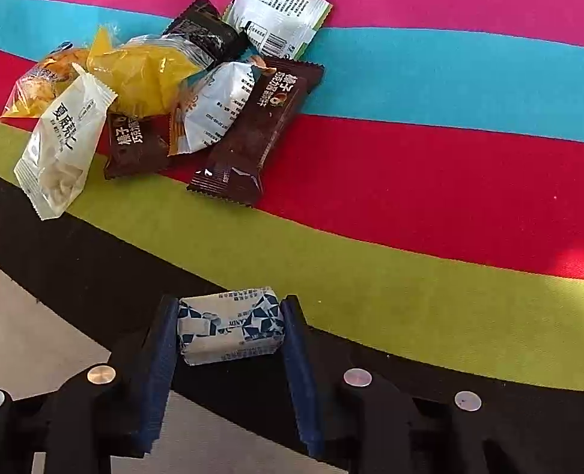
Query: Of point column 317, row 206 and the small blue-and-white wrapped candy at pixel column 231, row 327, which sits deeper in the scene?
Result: point column 317, row 206
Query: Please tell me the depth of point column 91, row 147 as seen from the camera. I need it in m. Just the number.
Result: 0.150
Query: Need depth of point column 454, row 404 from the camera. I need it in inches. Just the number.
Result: 2.9
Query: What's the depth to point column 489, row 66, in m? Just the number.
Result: 0.157
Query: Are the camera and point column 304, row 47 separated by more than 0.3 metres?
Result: no
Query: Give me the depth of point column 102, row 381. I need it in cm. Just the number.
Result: 7.1
